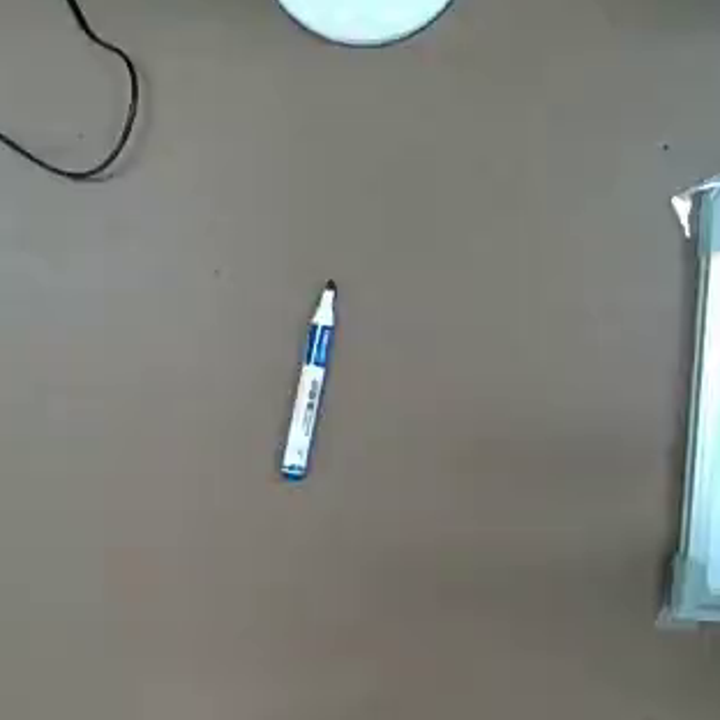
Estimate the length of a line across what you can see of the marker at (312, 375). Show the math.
True span ≈ 13.6 cm
Edge pixels: (291, 479), (332, 283)
Span in pixels = √((332 − 291)² + (479 − 283)²) = 200 px
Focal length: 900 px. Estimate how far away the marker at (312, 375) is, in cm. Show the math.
Depth = focal length × true span / span in pixels = 900 × 13.6 / 200 = 61.2 cm
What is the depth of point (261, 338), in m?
0.615
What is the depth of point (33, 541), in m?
0.641
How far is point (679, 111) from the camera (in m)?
0.586
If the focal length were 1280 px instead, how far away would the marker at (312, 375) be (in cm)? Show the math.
Depth = focal length × true span / span in pixels = 1280 × 13.6 / 200 = 87.0 cm
